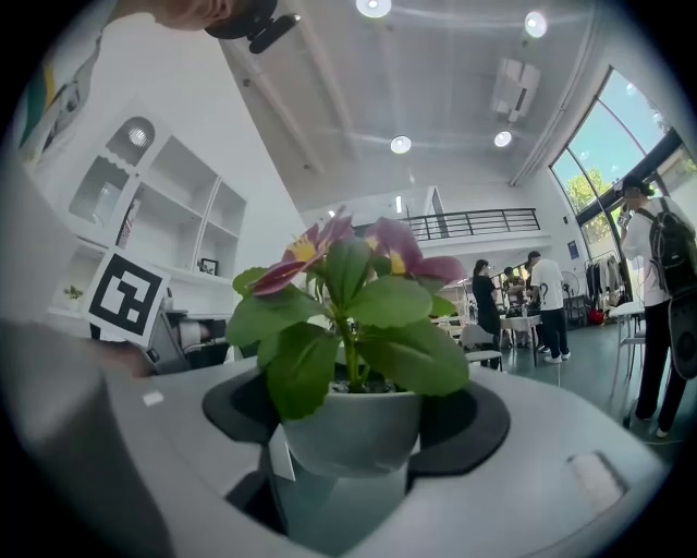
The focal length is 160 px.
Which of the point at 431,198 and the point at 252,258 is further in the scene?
the point at 431,198

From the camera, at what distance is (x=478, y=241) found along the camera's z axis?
342.0cm

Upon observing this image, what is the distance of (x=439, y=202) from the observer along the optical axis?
14.415 feet

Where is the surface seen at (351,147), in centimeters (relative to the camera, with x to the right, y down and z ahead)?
(-1.6, -340.2, 373.6)

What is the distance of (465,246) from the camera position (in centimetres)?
351.5

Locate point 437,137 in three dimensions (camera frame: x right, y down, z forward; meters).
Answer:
(2.158, -3.478, 3.152)

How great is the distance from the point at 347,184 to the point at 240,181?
4.187m

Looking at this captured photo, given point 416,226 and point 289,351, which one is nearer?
point 289,351

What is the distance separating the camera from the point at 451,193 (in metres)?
4.288

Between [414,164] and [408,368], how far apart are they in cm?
531.7

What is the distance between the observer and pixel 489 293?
5.921 ft

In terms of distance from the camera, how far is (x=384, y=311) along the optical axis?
3.03 inches

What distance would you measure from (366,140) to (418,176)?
1.853m

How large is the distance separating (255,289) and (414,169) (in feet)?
17.659

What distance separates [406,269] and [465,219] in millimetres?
5078

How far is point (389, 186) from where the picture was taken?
4.709 meters

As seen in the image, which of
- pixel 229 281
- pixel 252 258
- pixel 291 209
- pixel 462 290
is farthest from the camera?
pixel 462 290

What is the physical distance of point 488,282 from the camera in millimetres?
1831

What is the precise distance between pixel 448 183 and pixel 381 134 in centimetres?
255.1

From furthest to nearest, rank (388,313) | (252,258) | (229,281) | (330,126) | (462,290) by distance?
(462,290)
(330,126)
(252,258)
(229,281)
(388,313)

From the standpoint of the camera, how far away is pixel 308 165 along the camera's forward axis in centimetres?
420.4

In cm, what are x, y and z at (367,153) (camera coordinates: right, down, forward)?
(42.5, -330.9, 384.0)

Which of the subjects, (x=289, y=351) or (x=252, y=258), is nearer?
(x=289, y=351)
